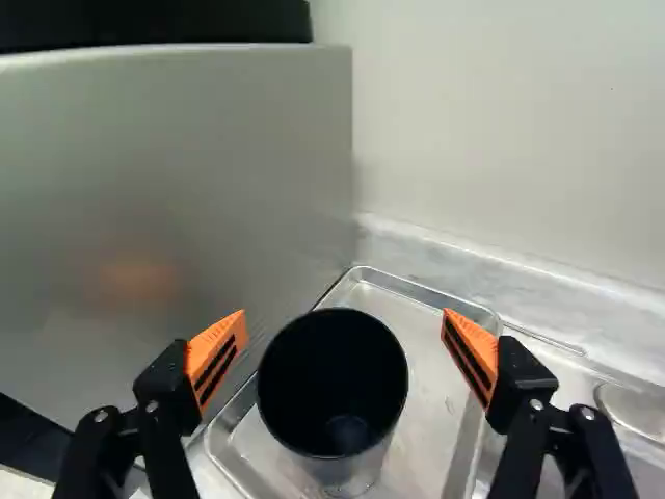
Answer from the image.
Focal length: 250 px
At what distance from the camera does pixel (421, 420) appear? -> 10.7 inches.
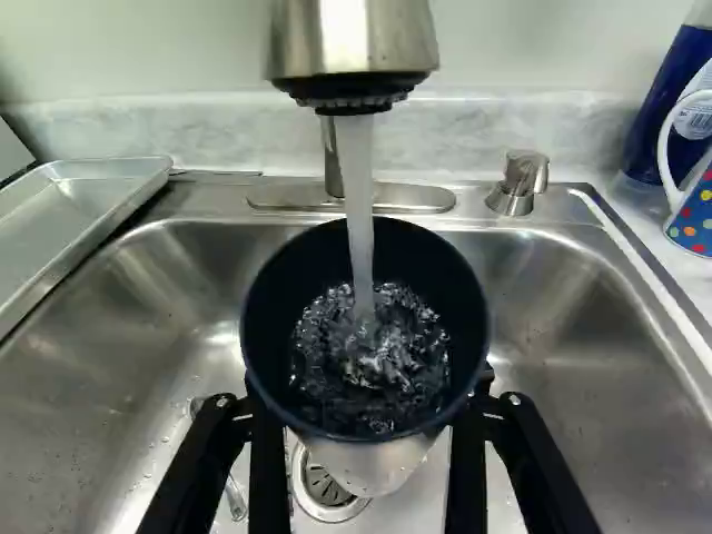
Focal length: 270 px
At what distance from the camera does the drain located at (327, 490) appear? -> 12.1 inches.
